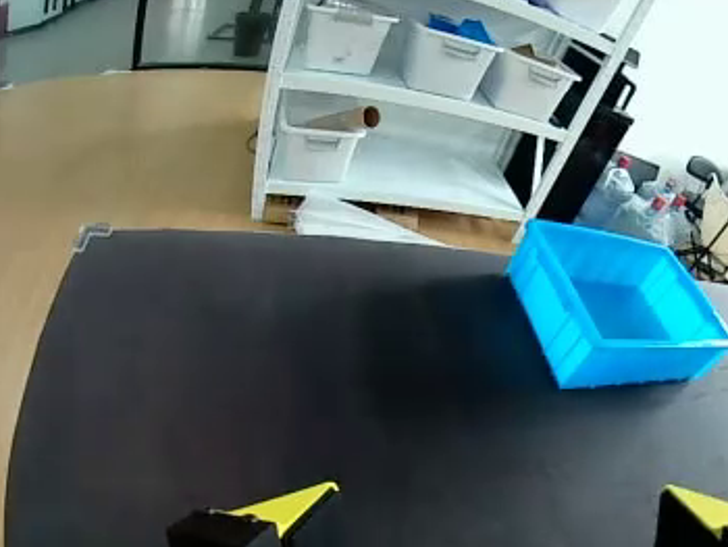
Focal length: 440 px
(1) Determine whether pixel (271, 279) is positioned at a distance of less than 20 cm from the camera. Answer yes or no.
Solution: no
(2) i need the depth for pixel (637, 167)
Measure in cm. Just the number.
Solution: 209
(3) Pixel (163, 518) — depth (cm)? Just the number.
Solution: 23
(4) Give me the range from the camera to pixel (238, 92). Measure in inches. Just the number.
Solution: 92
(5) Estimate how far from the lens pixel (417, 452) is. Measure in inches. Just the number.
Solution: 12
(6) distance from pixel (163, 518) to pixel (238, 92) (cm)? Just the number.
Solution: 251
